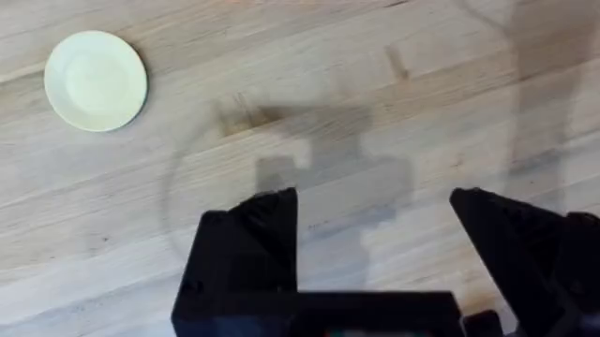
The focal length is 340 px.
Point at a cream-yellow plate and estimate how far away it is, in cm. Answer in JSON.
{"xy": [97, 80], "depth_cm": 40.0}
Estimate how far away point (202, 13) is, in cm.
40.2
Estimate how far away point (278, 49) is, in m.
0.409
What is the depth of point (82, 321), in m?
0.424
